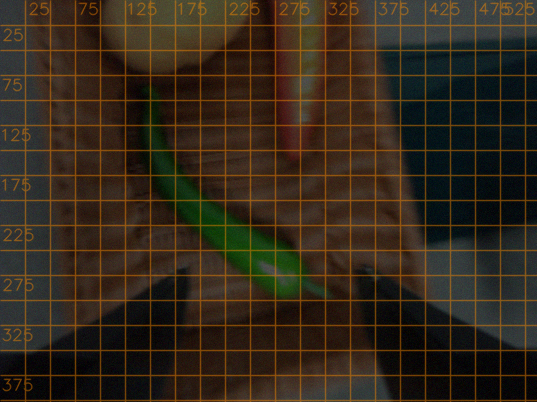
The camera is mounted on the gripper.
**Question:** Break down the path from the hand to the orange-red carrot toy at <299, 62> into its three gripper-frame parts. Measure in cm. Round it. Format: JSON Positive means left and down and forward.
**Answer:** {"left_cm": -2, "down_cm": -7, "forward_cm": 15}

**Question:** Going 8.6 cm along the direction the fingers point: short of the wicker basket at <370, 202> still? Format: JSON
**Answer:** {"answer": true}

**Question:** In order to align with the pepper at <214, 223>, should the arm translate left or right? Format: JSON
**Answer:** {"answer": "left"}

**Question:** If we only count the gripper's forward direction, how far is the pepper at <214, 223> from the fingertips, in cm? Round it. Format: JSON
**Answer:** {"answer_cm": 9}

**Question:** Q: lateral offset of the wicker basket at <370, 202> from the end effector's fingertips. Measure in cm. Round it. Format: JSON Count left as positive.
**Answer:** {"left_cm": -6}

